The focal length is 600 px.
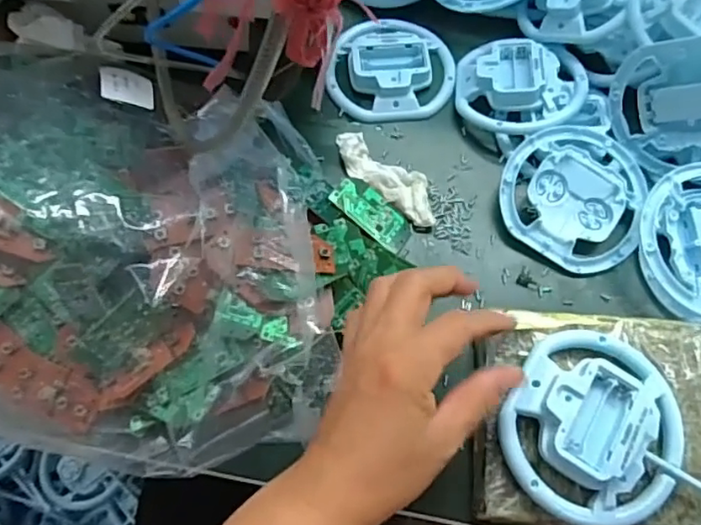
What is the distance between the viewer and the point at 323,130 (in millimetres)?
447

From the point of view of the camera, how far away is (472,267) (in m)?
0.41

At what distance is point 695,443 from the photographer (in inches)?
13.45

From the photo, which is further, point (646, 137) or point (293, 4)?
point (646, 137)

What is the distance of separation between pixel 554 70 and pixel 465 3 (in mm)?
90

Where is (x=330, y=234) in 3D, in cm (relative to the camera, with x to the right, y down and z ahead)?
(-1.2, -1.9, 39.9)

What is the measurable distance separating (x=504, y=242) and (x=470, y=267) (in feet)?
0.11

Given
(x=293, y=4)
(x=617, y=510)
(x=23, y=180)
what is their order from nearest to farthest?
(x=293, y=4), (x=617, y=510), (x=23, y=180)

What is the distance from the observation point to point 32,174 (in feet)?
1.27

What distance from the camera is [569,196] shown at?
1.361 ft

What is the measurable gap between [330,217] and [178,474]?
0.577ft

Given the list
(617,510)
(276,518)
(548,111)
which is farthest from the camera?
(548,111)

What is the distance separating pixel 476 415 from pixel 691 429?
0.475 ft

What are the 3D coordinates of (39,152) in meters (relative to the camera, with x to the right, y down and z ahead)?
(-0.194, -0.070, 0.391)

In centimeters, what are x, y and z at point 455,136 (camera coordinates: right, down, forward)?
(8.2, -9.8, 45.4)

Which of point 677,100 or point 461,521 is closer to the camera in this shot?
point 461,521

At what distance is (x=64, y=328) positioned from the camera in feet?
1.25

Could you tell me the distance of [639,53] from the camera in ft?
1.30

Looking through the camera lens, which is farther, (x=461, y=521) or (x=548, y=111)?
(x=548, y=111)

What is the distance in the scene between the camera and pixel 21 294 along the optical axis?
394mm

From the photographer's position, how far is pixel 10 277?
39.5cm

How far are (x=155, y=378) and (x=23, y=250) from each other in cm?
11.8

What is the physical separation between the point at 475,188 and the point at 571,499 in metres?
0.21
